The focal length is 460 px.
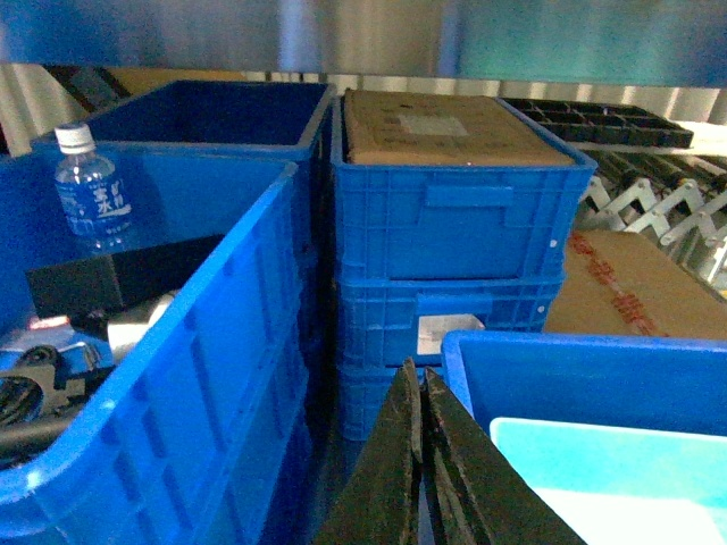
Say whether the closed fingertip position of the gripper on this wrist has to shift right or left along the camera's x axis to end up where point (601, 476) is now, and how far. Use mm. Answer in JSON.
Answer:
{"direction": "right", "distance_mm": 238}

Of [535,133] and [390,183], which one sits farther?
[535,133]

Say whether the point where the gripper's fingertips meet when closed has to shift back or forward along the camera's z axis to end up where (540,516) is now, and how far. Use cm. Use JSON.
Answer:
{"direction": "back", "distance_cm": 3.6}

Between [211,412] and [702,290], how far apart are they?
916 millimetres

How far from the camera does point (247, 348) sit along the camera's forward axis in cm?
42.6

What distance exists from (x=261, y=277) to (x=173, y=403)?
0.604 feet

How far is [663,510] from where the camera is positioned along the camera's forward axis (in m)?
0.494

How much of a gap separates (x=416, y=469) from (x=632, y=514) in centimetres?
52.6

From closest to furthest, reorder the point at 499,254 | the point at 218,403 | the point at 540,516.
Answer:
1. the point at 540,516
2. the point at 218,403
3. the point at 499,254

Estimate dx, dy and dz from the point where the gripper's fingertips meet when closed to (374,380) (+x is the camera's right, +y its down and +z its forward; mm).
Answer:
(-8, 122, 594)

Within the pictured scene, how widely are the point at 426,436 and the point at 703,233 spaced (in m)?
1.274

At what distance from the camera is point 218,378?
35.5 cm

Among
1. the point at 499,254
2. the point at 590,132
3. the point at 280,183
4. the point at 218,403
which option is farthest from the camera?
the point at 590,132

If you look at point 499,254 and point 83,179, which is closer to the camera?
point 83,179

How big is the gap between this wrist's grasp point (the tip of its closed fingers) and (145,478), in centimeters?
22.2

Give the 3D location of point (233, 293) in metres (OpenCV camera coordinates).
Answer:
(-0.113, 0.007, 0.373)

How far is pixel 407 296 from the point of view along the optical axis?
617 millimetres

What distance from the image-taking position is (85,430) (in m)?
0.203

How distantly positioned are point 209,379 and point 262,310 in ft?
0.428

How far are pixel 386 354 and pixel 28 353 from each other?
42.3cm

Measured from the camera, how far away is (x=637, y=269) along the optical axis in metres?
0.926

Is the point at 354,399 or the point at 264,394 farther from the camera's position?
the point at 354,399

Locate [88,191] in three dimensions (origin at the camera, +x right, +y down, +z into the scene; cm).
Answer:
(-30.0, -9.9, 48.3)

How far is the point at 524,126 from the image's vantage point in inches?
28.65

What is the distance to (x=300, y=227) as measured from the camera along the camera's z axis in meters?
0.591

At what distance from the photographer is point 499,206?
0.563 meters

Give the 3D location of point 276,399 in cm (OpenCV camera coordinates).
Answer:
(-11.1, 13.2, 53.0)
